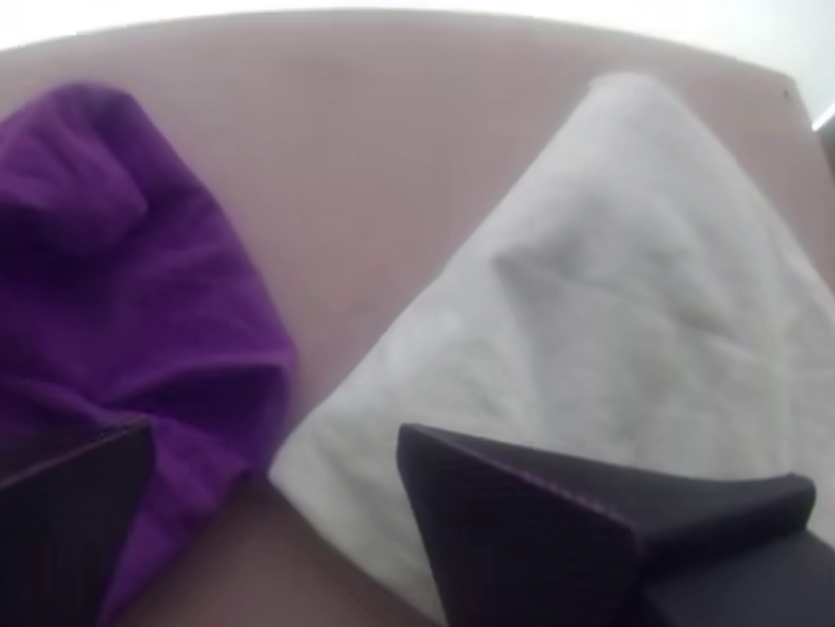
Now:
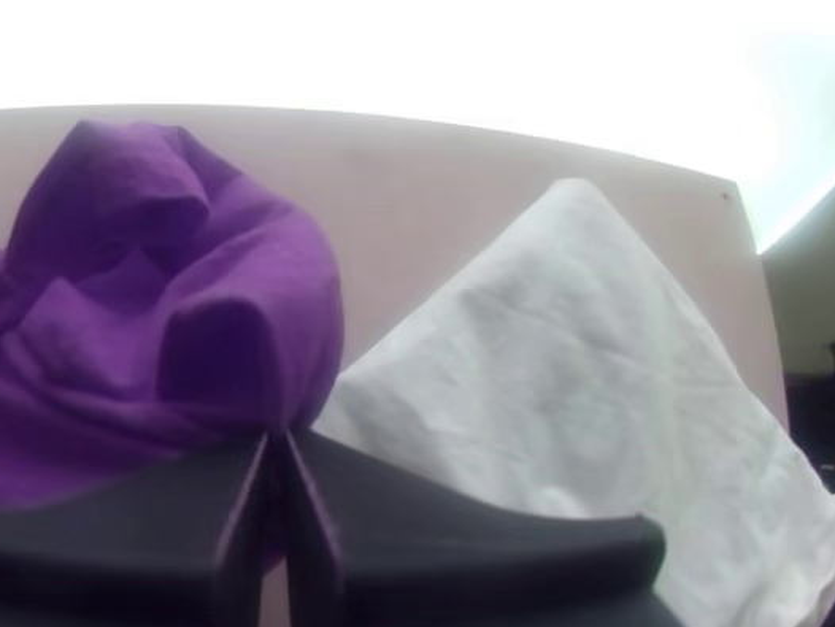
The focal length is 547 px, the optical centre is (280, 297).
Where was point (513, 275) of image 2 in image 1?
[569, 228]
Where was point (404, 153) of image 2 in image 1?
[382, 55]
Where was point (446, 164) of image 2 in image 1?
[443, 65]
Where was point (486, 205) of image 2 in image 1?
[504, 117]
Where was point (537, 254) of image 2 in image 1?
[601, 193]
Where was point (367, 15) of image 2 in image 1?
out of view
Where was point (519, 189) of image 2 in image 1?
[546, 92]
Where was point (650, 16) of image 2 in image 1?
out of view
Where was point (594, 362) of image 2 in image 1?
[691, 353]
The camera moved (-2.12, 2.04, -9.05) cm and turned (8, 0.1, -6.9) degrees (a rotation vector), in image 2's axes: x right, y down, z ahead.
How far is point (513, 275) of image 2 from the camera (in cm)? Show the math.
Match in image 1: (569, 228)
Lens distortion: too large to triangulate
Depth ≈ 24.0 cm
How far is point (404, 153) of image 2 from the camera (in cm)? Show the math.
Match in image 1: (382, 55)
Lens distortion: too large to triangulate
Depth ≈ 33.2 cm
